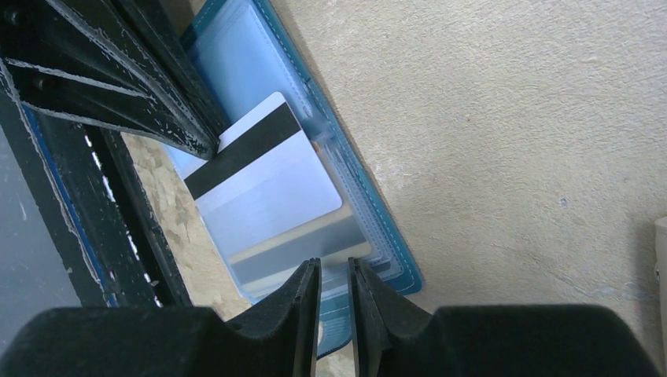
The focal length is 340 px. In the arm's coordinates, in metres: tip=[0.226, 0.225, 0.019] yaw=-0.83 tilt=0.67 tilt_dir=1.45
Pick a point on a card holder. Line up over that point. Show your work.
Card holder: pixel (237, 43)
Spot straight below the gripper: (345, 265)
Error right in the picture ≈ -0.048 m
Error up in the picture ≈ 0.097 m
Picture right, in the arm's axes = (cos(yaw), sin(yaw)) = (cos(-0.83), sin(-0.83)) = (0.675, -0.738)
Picture up, in the arm's axes = (-sin(yaw), cos(yaw)) = (0.738, 0.675)
Move = error right · picture right + error up · picture up = -0.048 · (0.675, -0.738) + 0.097 · (0.738, 0.675) = (0.039, 0.101) m
Target = tip + move = (0.226, 0.225) + (0.039, 0.101) = (0.265, 0.326) m
Distance to move = √(0.039² + 0.101²) = 0.108 m
Lined up before moving (within 0.02 m)? 0.108 ≥ 0.02, so no
